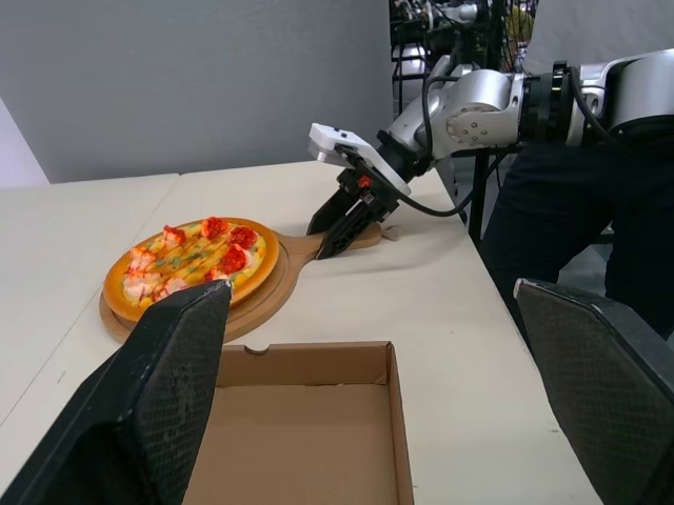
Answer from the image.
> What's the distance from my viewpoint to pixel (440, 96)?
Roughly 377 mm from the viewpoint.
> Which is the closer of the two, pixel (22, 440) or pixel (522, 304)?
Closer: pixel (522, 304)
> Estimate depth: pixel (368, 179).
About 389 mm.
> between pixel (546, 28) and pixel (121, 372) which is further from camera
Pixel (546, 28) sits farther back.
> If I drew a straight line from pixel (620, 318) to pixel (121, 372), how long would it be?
About 82 mm, straight-line.
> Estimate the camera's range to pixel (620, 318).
Roughly 71 mm.
